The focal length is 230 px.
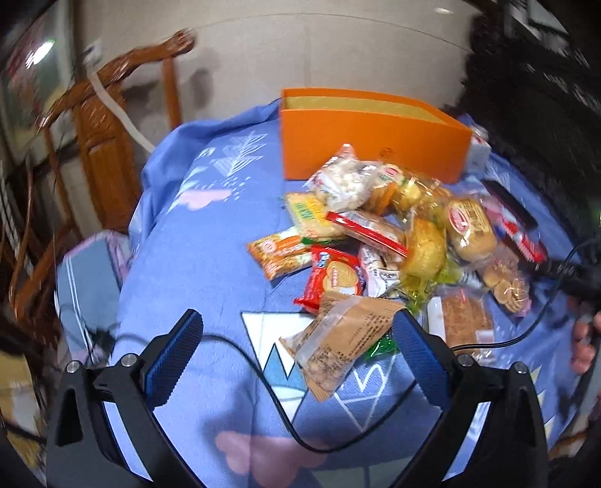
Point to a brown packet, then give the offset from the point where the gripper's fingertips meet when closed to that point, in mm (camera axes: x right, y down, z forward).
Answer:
[345,337], offset (33, 26, 15)

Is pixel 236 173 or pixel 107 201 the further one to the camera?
pixel 107 201

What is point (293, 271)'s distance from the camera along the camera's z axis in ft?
0.763

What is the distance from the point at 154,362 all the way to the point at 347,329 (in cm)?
11.9

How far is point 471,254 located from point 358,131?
22.2 cm

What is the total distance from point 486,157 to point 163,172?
0.714 metres

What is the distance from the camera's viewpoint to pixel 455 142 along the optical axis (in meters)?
0.293

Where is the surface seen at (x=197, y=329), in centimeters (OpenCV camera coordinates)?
(-4.8, 3.9, 9.9)

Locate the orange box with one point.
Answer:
[360,146]

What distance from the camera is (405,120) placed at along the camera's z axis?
0.275 meters

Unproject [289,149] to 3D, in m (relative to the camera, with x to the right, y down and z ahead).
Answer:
(-0.012, -0.141, 0.315)

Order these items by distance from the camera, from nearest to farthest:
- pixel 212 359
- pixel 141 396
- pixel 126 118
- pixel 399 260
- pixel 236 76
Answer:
1. pixel 141 396
2. pixel 212 359
3. pixel 399 260
4. pixel 126 118
5. pixel 236 76

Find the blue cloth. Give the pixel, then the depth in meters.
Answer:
(210, 232), 0.284 meters

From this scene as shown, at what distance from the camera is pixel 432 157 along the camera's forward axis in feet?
1.052

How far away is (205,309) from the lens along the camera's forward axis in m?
0.211

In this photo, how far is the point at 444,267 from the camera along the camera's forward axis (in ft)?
0.681

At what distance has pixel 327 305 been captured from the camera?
0.163 metres

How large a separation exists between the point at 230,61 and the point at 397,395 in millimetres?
728

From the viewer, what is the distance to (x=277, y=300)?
0.714ft

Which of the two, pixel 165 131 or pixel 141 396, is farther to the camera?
pixel 165 131
